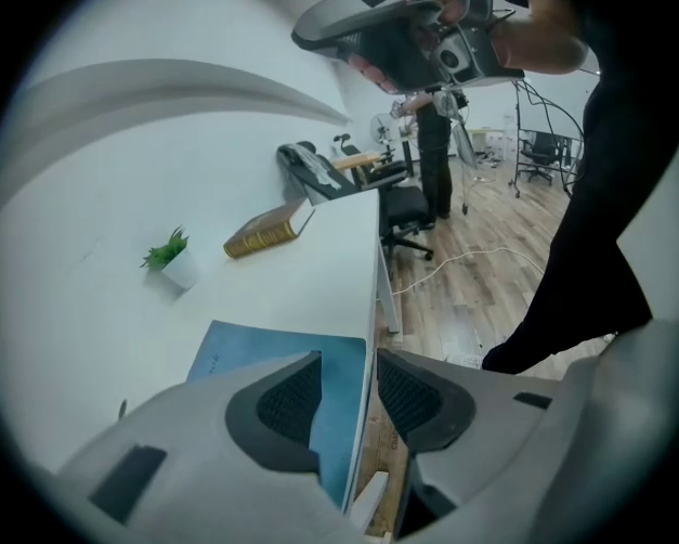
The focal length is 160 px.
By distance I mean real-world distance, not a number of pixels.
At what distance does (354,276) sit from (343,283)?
0.052 ft

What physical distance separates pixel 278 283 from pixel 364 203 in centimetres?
27.3

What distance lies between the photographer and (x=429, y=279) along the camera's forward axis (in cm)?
101.4

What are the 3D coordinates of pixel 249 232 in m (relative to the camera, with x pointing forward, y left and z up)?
(0.366, 0.220, 0.096)

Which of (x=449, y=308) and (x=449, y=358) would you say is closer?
(x=449, y=358)

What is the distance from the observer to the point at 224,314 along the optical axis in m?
0.243

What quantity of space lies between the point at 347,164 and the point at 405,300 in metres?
1.244

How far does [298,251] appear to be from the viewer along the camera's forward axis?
0.996 feet

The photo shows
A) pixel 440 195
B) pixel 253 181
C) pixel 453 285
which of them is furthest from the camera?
pixel 440 195

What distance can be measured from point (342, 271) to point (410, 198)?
1.008m

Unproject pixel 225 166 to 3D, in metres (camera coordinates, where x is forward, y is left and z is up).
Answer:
(0.577, 0.517, 0.476)

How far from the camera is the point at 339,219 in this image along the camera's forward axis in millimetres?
350

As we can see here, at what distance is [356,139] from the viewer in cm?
246.4

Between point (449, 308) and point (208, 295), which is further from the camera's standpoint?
point (449, 308)

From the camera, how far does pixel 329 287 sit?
0.671ft

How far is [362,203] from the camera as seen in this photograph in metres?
0.380

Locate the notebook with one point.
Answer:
(247,348)

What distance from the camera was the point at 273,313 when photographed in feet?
0.672
